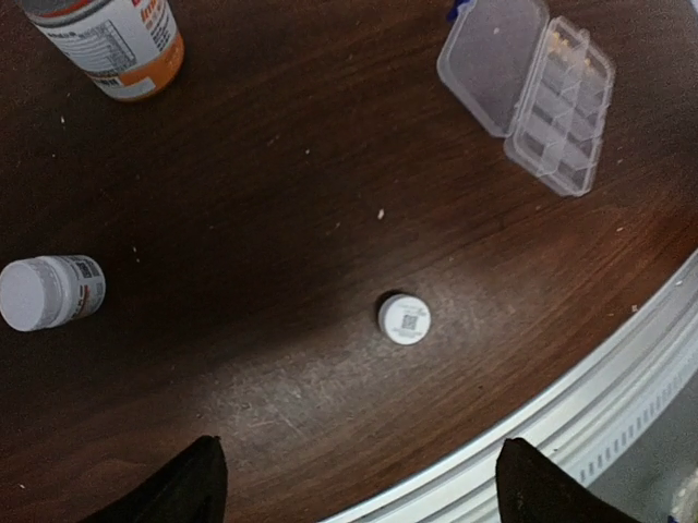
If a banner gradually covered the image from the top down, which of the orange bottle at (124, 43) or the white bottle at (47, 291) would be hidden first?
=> the orange bottle
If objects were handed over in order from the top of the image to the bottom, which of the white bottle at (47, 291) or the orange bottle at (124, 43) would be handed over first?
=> the orange bottle
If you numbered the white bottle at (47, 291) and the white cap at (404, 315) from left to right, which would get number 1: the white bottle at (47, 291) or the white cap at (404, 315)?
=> the white bottle
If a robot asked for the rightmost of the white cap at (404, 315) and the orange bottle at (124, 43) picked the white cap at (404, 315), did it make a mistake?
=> no
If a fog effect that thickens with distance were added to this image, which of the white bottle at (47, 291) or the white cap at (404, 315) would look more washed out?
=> the white cap
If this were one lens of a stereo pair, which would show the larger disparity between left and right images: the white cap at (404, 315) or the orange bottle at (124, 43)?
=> the orange bottle
